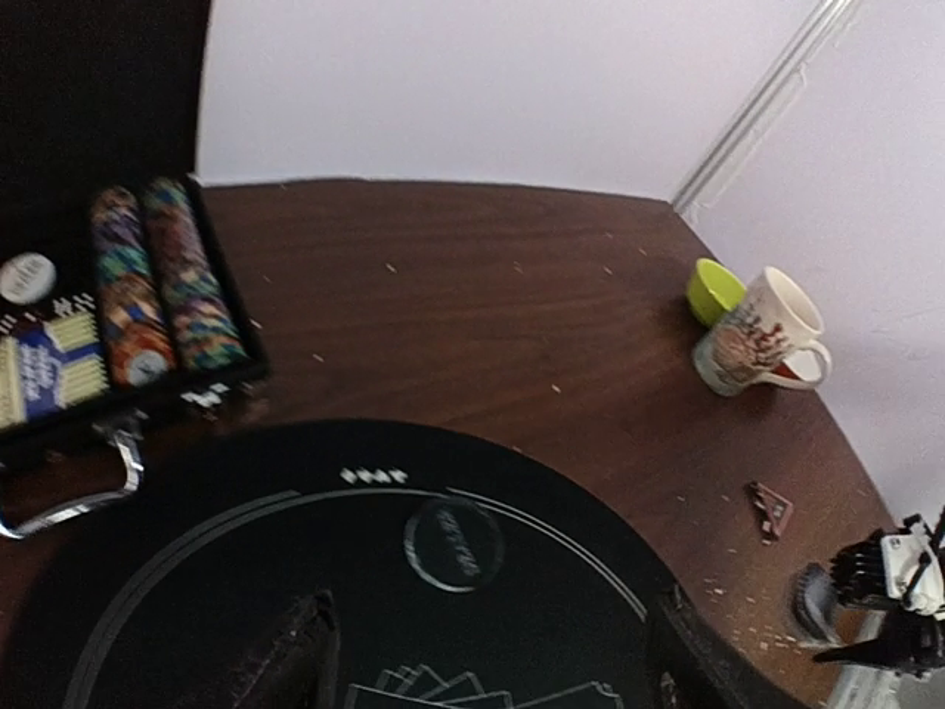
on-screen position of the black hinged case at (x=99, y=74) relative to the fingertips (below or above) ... above
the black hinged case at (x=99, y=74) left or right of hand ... left
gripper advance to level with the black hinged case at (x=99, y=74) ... 23.5cm
